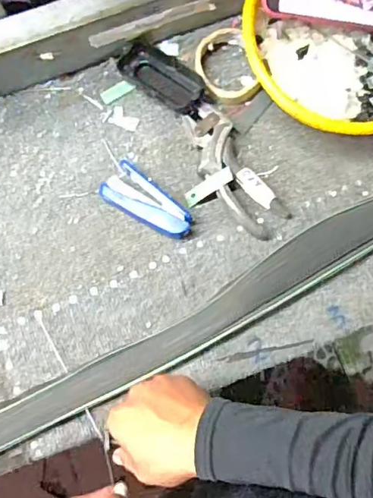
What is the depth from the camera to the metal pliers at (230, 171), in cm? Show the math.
Edges: (185, 116), (265, 240)
Physical size parallel to the image plane ~ 17.3 cm
Apparent size = sqrt((265 - 185)**2 + (240 - 116)**2) = 148 px
Focal length ~ 510 px
Distance from the camera = focal length * physical size / apparent size = 510 * 17.3 / 148 = 59.6 cm
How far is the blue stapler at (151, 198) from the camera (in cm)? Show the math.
Edges: (112, 176), (185, 237)
Physical size parallel to the image plane ~ 11.0 cm
Apparent size = sqrt((185 - 112)**2 + (237 - 176)**2) = 95 px
Distance from the camera = focal length * physical size / apparent size = 510 * 11.0 / 95 = 59.1 cm
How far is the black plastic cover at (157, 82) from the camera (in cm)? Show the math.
Edges: (128, 50), (204, 102)
Physical size parallel to the image plane ~ 11.2 cm
Apparent size = sqrt((204 - 128)**2 + (102 - 50)**2) = 92 px
Distance from the camera = focal length * physical size / apparent size = 510 * 11.2 / 92 = 62.1 cm
